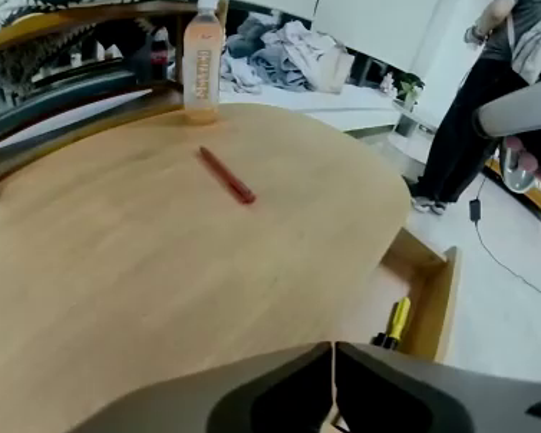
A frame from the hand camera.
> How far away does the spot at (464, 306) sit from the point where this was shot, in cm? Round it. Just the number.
66
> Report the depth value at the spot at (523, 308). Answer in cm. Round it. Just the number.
62
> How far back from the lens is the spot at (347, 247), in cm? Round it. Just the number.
23
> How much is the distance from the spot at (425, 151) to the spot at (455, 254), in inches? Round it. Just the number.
50
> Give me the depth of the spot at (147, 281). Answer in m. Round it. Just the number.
0.18
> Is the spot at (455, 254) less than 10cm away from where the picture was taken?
no
